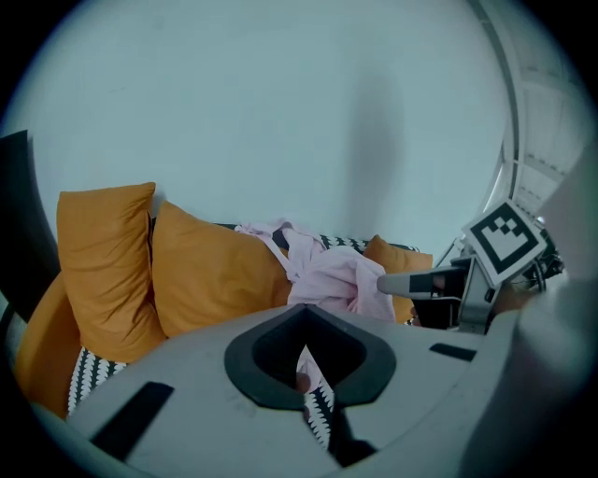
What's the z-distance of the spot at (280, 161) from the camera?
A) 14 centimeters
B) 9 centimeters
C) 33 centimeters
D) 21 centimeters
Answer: C
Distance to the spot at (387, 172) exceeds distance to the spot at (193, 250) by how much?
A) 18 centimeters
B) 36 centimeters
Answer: A
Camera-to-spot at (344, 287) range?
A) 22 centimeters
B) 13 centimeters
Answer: A
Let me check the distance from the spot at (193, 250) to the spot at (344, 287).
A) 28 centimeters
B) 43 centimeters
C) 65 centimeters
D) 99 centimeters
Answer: A
